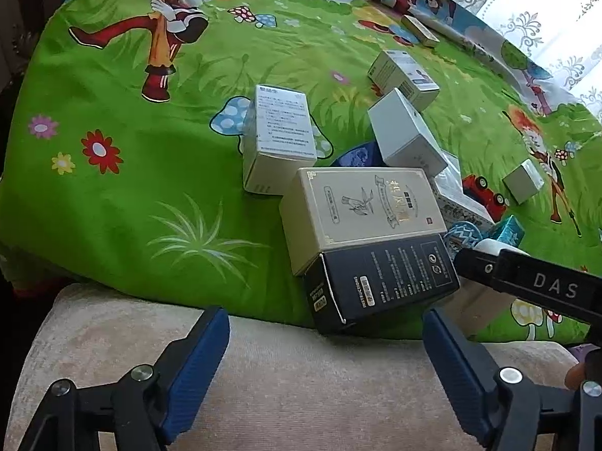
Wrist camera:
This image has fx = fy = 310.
Quick check: width of the black DORMI box @ (354,283)?
(A) 0.037m
(B) 0.075m
(C) 0.009m
(D) 0.018m
A
closer one? the green cartoon sheet @ (119,187) / the red toy car @ (475,185)
(A) the red toy car
(B) the green cartoon sheet
B
Give me the range from the camera to the black DORMI box @ (354,283).
(A) 0.466m
(B) 0.269m
(C) 0.155m
C
